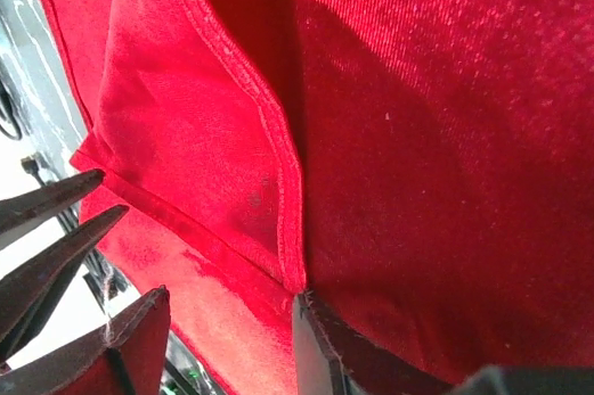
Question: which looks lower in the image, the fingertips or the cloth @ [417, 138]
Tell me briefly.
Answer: In the image, the fingertips appear lower than the cloth @ [417, 138].

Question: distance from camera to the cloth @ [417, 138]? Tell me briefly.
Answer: The camera is 8.2cm from the cloth.

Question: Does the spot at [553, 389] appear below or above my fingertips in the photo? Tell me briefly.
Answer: In the photo, the spot at [553, 389] is below the fingertips.

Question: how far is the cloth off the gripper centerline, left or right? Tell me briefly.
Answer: 3.5cm right, roughly.

